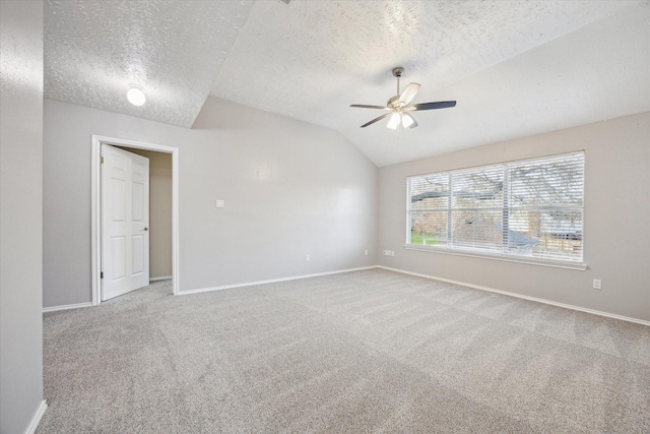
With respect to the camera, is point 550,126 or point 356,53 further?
point 550,126

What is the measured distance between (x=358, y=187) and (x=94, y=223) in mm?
4524

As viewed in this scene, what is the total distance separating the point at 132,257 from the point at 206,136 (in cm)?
220

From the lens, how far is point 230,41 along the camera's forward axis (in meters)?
2.06

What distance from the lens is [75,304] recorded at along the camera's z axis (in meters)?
3.04

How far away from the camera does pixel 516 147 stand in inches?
150

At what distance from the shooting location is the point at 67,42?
6.59 ft

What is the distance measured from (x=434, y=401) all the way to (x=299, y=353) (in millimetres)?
1054

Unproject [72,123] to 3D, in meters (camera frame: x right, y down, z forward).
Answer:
(-3.10, -1.15, 3.04)

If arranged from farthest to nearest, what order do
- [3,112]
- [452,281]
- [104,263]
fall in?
[452,281] > [104,263] > [3,112]

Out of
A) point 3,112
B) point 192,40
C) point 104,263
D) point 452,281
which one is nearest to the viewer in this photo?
point 3,112

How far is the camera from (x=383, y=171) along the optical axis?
19.3 feet

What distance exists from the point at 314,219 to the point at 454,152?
2.91 metres

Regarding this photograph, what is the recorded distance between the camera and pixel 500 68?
116 inches

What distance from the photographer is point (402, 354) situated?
208 cm

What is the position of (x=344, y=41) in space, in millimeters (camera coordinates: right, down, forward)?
(204, -1814, 2553)

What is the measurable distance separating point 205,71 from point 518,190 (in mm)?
4522

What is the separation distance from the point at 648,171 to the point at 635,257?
0.99m

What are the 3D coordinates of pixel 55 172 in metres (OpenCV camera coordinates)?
(-3.21, -0.53, 2.94)

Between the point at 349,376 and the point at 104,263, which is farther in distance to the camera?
the point at 104,263

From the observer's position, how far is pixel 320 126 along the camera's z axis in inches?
199

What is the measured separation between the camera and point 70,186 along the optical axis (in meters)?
3.03

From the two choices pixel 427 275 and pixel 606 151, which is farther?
pixel 427 275
